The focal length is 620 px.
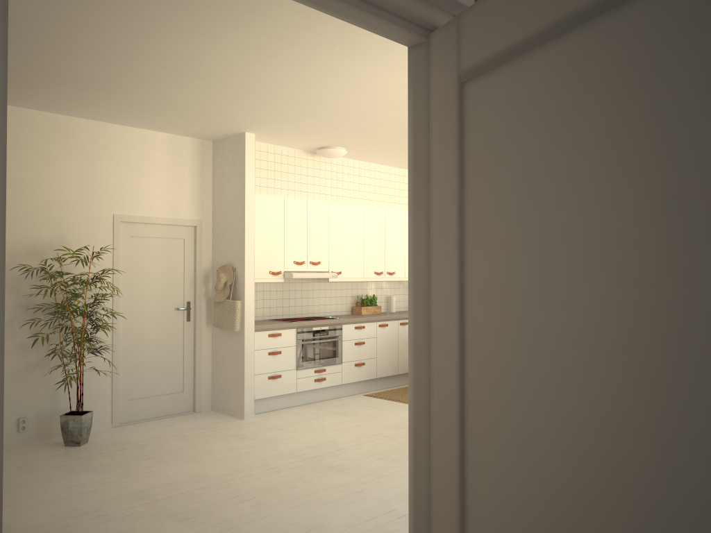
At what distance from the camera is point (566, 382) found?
0.94 meters

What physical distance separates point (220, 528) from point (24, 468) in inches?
80.2

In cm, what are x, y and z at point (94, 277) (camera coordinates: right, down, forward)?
(-223, 13, 525)

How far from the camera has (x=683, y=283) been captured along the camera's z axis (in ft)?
2.48

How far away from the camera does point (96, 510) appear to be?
12.5ft

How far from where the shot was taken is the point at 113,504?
3.89 meters

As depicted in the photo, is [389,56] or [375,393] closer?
[389,56]

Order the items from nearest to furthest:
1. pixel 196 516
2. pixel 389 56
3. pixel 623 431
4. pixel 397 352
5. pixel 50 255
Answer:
pixel 623 431 < pixel 196 516 < pixel 389 56 < pixel 50 255 < pixel 397 352

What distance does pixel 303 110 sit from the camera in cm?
539

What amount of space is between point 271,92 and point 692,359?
4517 mm

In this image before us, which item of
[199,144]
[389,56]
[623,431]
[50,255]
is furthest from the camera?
[199,144]

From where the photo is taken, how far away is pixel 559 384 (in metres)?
0.95

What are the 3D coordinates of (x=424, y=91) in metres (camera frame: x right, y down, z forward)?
(0.15, -0.37, 1.34)

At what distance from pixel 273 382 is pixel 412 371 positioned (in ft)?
17.5

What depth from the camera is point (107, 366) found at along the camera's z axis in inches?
229

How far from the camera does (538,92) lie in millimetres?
1002

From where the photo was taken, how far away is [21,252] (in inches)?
209

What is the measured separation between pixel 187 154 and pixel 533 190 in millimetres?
5897

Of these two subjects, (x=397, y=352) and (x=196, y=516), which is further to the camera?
(x=397, y=352)

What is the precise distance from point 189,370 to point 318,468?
7.79 ft

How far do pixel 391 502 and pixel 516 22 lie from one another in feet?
11.5

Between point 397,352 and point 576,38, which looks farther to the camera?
point 397,352

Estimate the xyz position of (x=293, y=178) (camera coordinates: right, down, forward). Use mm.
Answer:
(-710, -952, 7034)
